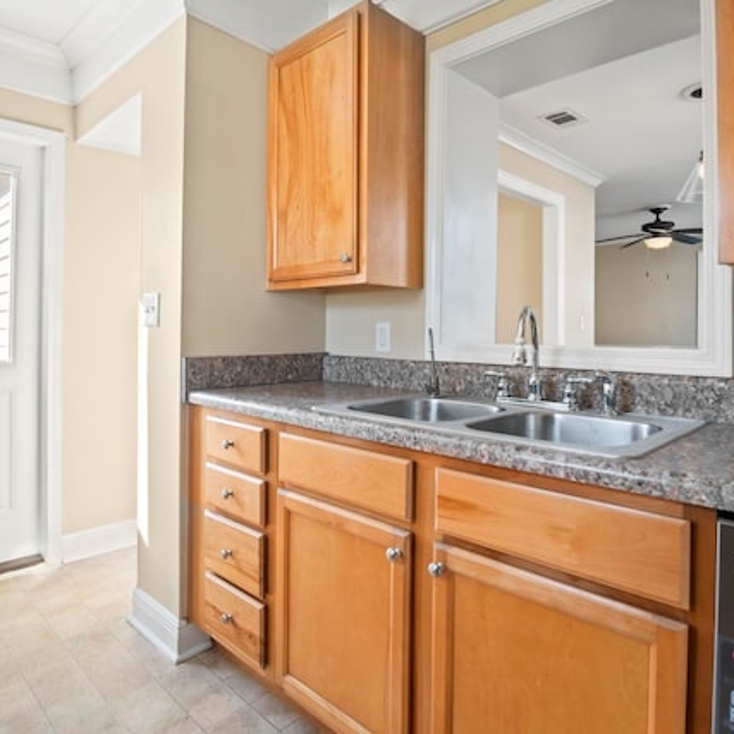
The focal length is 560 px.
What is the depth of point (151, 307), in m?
2.078
